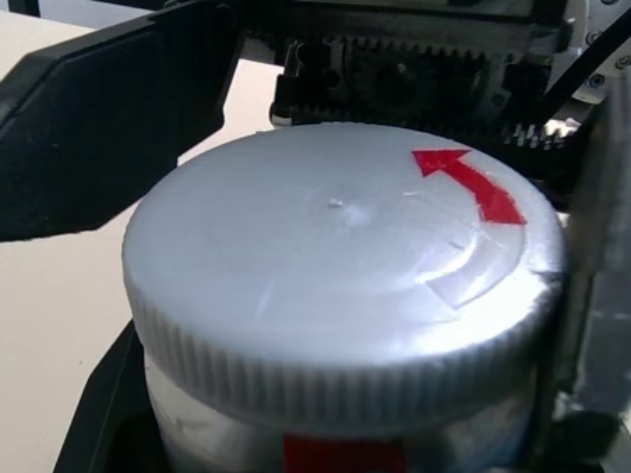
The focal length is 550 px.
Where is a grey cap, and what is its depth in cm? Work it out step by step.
Location: (337, 281)
Endpoints: (126, 281), (561, 281)
Size in the image = 561 − 126 = 435 px
Real size ≈ 5.5 cm
Distance = focal length × real size ÷ size in the image = 550 × 5.5 ÷ 435 = 7.0 cm
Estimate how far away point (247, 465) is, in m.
0.07
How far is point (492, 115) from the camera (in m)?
0.12
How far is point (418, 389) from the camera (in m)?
0.06
